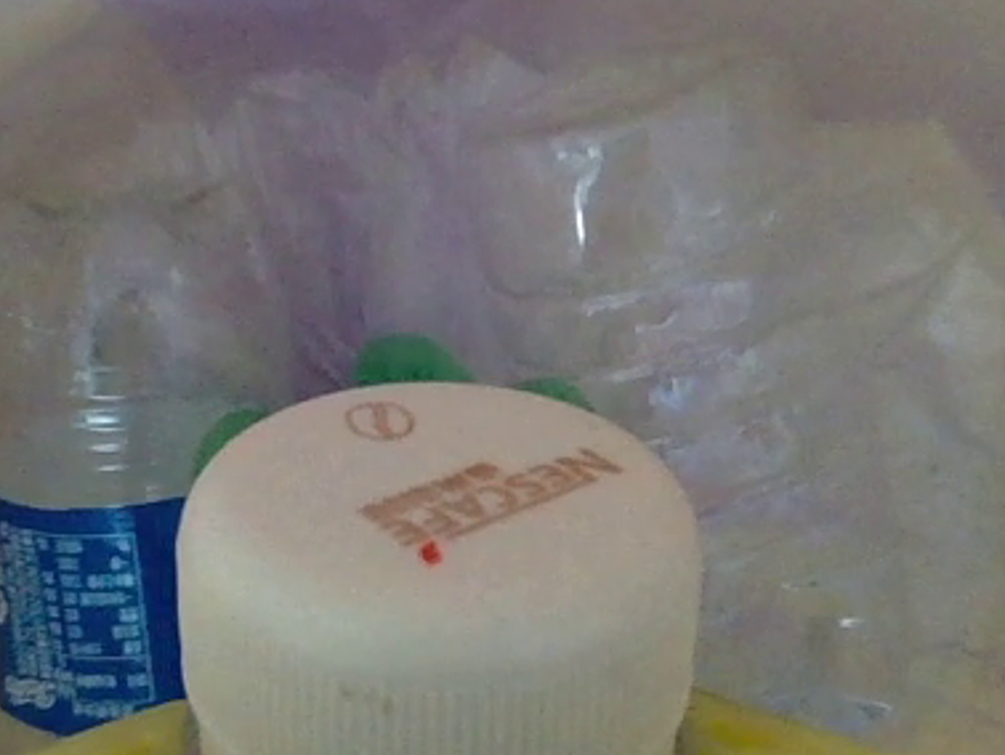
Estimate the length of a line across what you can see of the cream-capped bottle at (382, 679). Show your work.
Actual size ≈ 3.4 cm
Endpoints: (184, 679), (689, 679)
Size in the image = 689 - 184 = 505 px
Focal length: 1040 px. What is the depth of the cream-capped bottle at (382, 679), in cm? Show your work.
Distance = focal length × actual size / size in the image = 1040 × 3.4 / 505 = 7.0 cm
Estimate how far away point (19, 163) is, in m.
0.161
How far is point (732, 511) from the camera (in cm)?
21.0
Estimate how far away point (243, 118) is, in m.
0.190
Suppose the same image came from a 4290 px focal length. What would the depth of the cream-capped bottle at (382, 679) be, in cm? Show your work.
Distance = focal length × actual size / size in the image = 4290 × 3.4 / 505 = 28.9 cm
